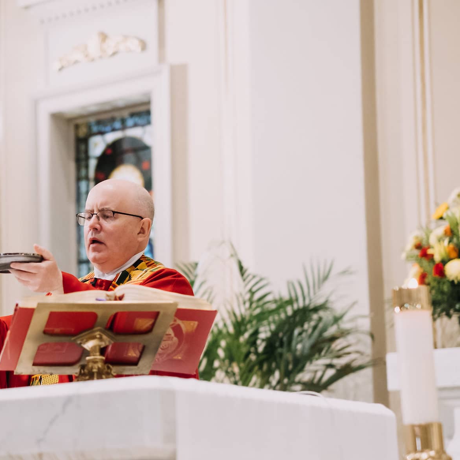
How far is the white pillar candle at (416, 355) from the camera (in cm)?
362.1
